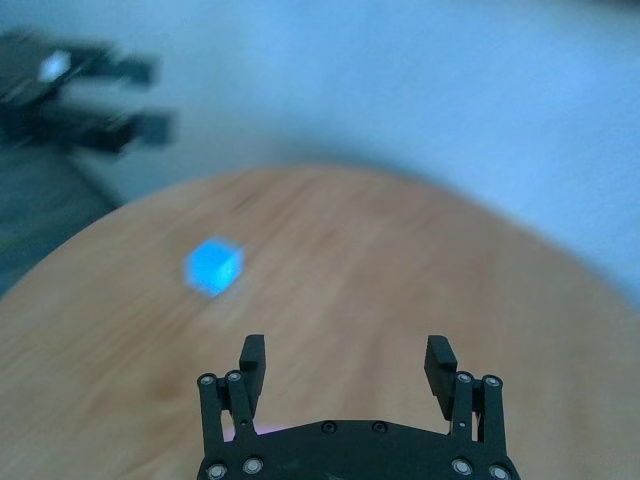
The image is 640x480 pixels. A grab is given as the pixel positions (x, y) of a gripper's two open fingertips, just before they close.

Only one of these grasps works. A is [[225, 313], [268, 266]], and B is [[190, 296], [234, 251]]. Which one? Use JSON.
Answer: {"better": "B", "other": "misses"}

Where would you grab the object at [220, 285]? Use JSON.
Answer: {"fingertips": [[173, 277], [255, 269]]}

